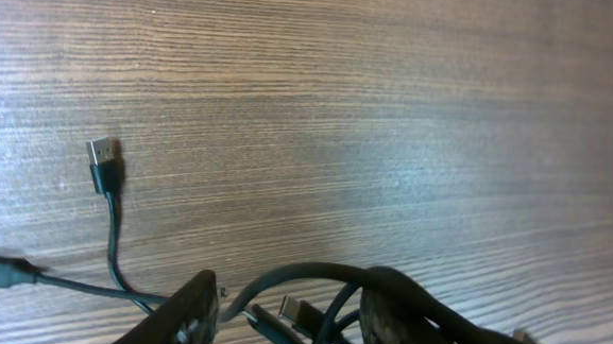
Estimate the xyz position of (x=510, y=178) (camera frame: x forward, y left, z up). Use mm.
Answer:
(304, -177, -6)

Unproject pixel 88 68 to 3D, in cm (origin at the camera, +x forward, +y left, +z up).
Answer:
(18.4, 12.0, 5.7)

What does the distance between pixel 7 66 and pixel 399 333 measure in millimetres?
219

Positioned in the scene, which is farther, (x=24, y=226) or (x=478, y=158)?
(x=478, y=158)

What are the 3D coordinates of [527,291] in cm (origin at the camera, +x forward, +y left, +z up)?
(31.7, -20.0, -10.8)

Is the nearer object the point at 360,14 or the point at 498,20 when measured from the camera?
the point at 360,14

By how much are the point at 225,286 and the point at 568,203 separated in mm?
324

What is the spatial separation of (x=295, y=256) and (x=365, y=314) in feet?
0.479

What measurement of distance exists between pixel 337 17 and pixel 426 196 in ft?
0.489

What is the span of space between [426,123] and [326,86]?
0.087 metres

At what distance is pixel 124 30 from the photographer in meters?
0.190

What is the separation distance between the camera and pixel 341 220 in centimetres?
24.5

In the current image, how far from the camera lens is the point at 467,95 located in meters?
0.283

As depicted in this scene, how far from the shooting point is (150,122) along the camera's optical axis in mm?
197

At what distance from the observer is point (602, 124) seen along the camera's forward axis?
1.135ft

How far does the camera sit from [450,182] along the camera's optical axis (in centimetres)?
27.9

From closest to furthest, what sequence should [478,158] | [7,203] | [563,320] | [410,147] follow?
[7,203] → [410,147] → [478,158] → [563,320]

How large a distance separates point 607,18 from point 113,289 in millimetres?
481

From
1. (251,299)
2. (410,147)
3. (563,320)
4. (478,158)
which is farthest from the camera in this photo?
(563,320)

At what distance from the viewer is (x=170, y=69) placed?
0.199 metres

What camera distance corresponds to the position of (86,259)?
18.7cm

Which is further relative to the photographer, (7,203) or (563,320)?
(563,320)

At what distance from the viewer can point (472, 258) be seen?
11.46 inches
